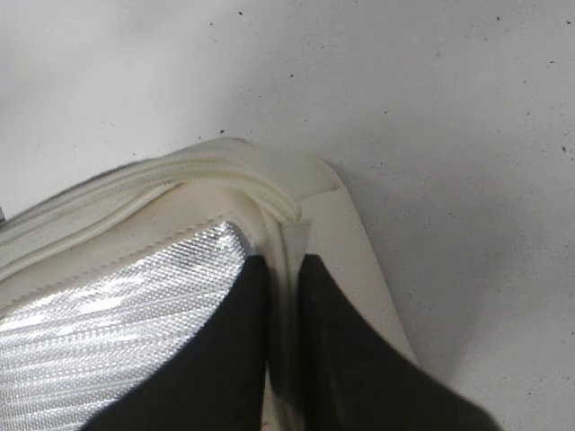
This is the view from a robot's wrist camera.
Input: Relative to the camera, is point [383, 72] nearer than point [64, 88]?
Output: yes
Input: Let me know the depth of point [501, 132].
Output: Depth: 21.4 cm.
Input: Which lies at a shorter distance from the camera: point [551, 272] or point [98, 75]?
Output: Pretty sure it's point [551, 272].
